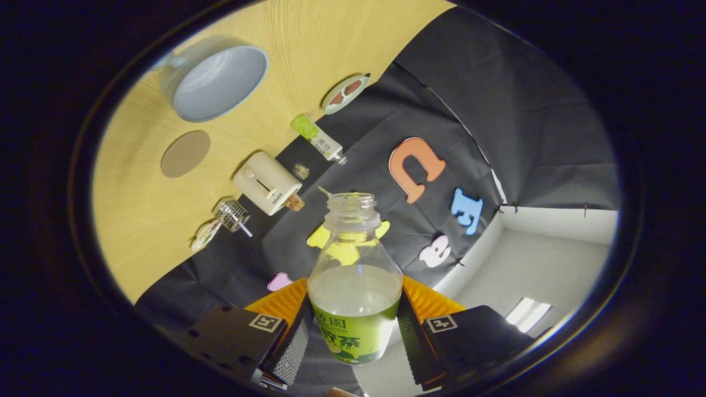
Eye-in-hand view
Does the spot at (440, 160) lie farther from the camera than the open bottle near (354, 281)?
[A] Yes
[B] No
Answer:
[A] Yes
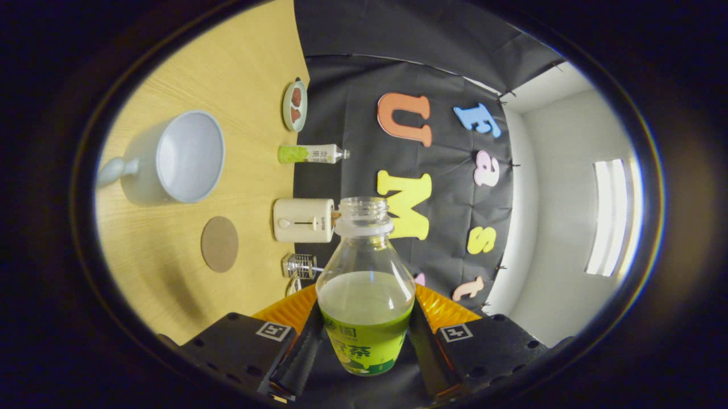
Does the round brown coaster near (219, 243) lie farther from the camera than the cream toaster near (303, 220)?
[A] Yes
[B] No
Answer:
[B] No
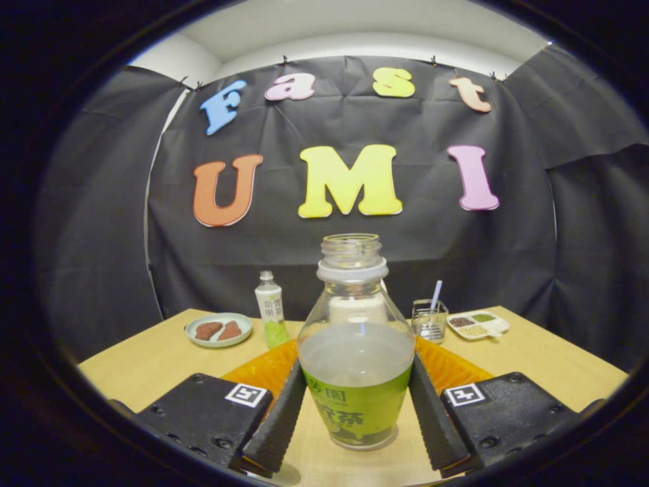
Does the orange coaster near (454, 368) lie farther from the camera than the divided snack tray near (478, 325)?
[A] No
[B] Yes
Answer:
[A] No
